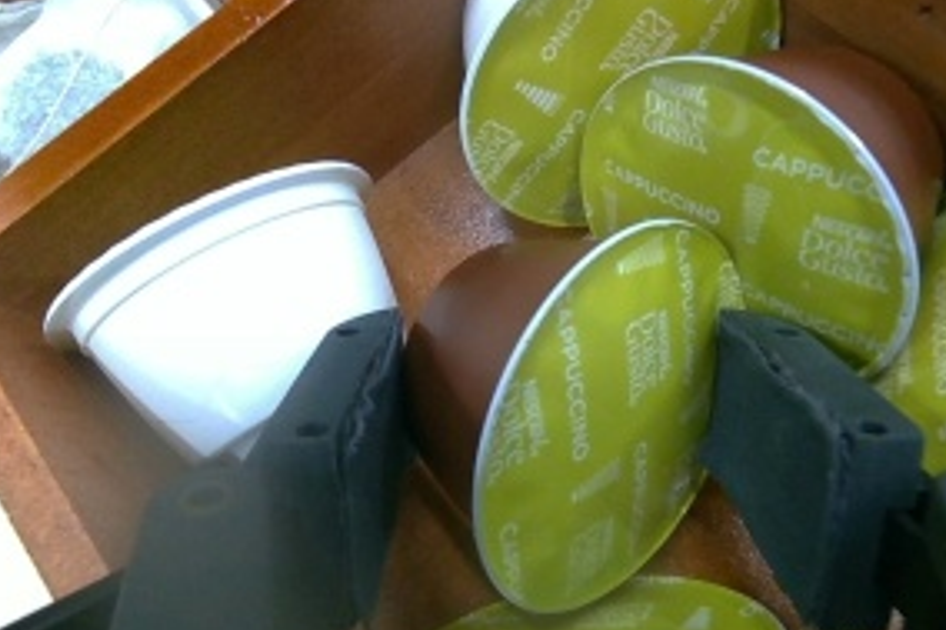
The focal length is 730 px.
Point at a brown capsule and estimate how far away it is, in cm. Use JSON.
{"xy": [577, 408], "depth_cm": 7.9}
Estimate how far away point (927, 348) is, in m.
0.088
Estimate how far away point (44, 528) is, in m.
0.081
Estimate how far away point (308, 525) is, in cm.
6.8
